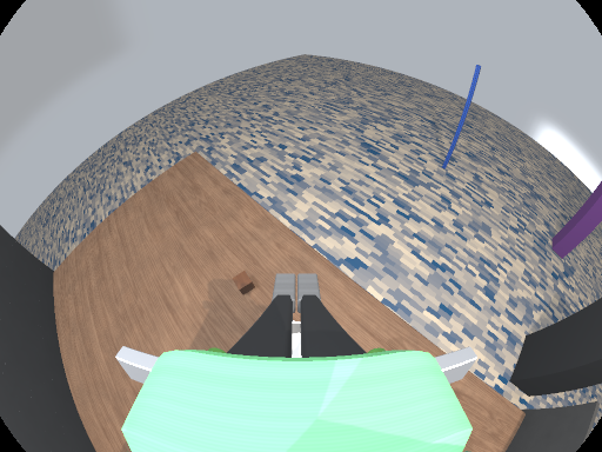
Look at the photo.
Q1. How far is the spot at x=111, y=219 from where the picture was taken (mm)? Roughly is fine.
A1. roughly 576 millimeters

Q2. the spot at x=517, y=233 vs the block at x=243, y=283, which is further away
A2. the spot at x=517, y=233

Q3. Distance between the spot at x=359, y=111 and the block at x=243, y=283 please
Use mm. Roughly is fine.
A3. roughly 2398 millimeters

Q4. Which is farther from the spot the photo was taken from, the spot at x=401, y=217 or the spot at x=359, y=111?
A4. the spot at x=359, y=111

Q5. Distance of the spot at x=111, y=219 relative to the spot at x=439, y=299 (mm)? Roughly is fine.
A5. roughly 1499 millimeters

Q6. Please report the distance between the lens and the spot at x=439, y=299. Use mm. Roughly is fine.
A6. roughly 963 millimeters

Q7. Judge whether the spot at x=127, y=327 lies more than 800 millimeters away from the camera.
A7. no

